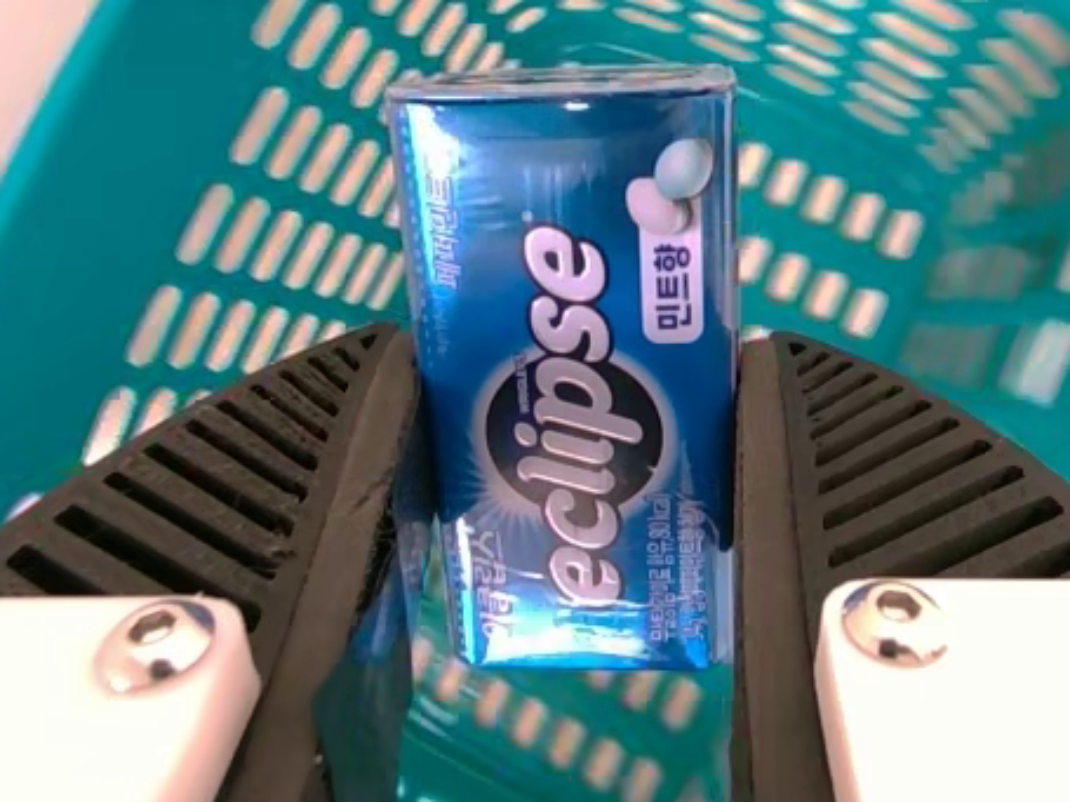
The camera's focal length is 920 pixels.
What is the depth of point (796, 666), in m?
0.070
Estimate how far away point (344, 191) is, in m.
0.327
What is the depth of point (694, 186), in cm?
10.1
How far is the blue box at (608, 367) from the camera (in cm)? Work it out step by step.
Real size ≈ 3.7 cm
Edge pixels: (421, 372), (734, 365)
Size in the image = √((734 - 421)² + (372 - 365)²) = 313 px
Distance from the camera = focal length · real size / size in the image = 920 · 3.7 / 313 = 10.9 cm
